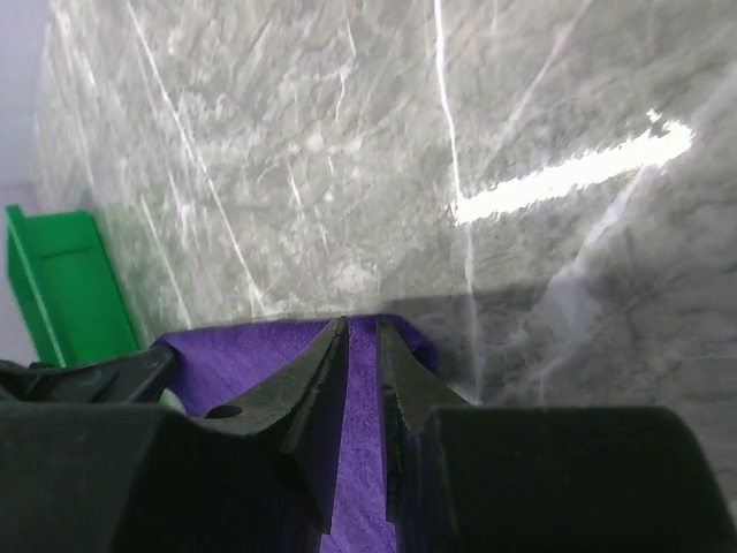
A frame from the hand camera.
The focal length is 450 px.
pixel (x=145, y=355) camera distance (cm): 31.3
Euclidean distance pixel (x=394, y=385) to pixel (x=145, y=355) (cm): 27.9
3D dist pixel (x=720, y=403) to pixel (x=321, y=483) (cm): 7.9
